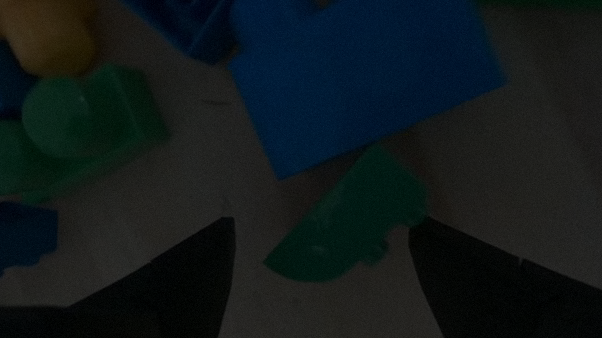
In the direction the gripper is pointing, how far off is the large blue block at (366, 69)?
0.5 cm
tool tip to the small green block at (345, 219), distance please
0.9 cm
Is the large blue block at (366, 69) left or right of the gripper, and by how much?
1.2 cm right
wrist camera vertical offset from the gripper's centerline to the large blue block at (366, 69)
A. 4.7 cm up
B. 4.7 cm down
A. 4.7 cm up
